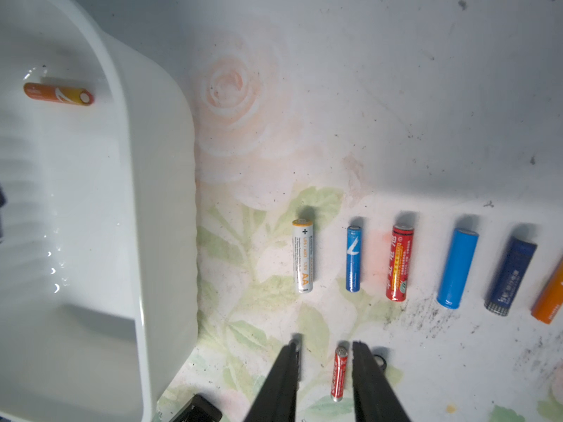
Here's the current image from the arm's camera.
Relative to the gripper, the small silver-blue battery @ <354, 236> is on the right.
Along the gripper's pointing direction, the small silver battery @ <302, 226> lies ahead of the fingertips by 8 cm.
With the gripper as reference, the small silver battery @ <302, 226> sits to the left.
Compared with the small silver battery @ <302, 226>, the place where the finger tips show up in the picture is lower.
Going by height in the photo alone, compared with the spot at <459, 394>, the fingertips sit higher.
